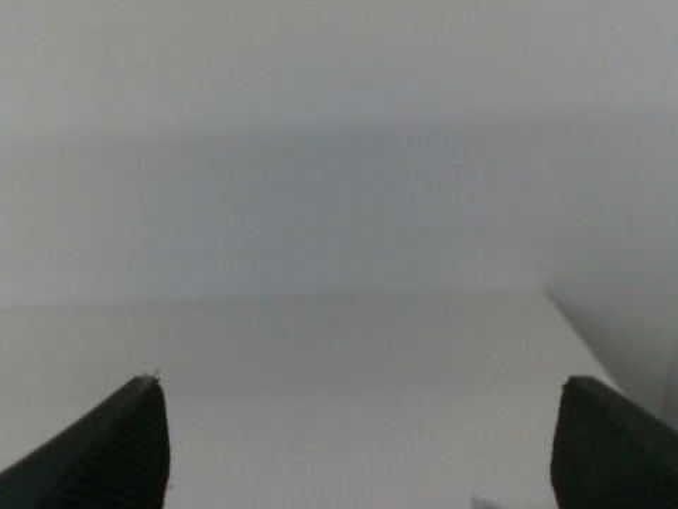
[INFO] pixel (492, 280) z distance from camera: 66.6 cm
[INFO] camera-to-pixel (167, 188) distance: 61.8 cm
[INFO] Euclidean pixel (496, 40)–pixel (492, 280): 23.6 cm
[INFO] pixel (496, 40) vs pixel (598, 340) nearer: pixel (496, 40)
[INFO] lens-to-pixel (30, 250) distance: 63.7 cm
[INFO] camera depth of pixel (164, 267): 64.9 cm
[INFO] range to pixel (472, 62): 58.7 cm
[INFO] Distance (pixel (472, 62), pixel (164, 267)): 35.9 cm
